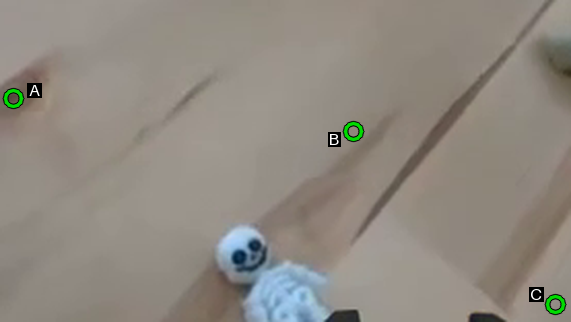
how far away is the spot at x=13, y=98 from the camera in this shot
7 inches or so.

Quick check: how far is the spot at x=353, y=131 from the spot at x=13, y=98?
Close to 3 inches.

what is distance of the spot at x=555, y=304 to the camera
Close to 7 inches.

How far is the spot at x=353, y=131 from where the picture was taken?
I'd say 7 inches.

